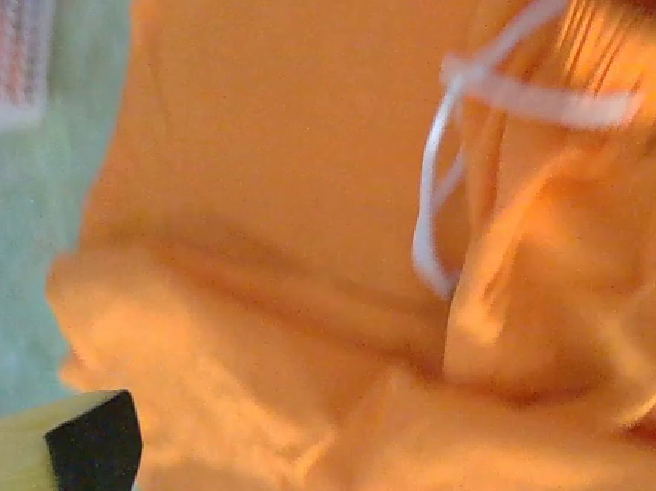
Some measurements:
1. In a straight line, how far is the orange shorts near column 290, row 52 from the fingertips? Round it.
26 centimetres.
